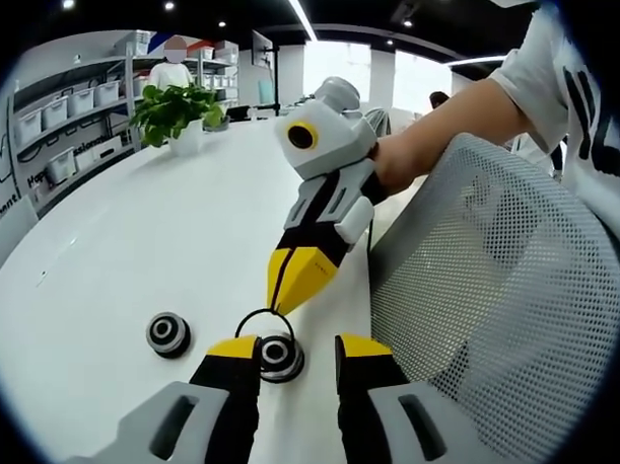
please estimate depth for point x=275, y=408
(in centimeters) 11.9 centimeters
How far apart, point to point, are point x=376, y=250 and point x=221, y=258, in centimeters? 19.6 centimeters
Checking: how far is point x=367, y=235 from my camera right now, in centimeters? 30.2 centimeters
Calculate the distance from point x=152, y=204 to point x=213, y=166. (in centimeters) 21.7 centimeters
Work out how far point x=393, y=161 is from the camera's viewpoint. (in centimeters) 19.9 centimeters
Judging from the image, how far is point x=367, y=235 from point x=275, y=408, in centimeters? 24.8 centimeters
